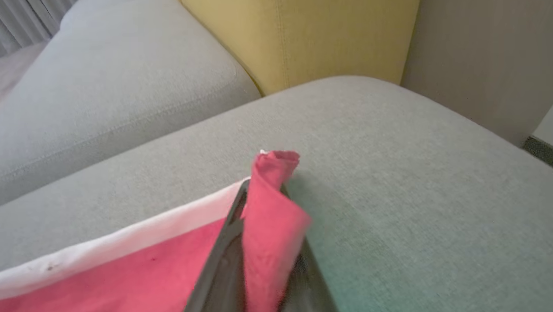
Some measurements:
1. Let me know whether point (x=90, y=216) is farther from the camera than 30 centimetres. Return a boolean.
false
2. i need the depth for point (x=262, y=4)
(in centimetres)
It's 39.2 centimetres away.
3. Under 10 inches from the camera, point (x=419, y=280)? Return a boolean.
true
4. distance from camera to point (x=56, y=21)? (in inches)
The camera is 97.5 inches from point (x=56, y=21).
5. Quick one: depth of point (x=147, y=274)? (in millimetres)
About 157 millimetres.
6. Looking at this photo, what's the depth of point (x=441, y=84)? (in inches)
I'd say 20.1 inches.
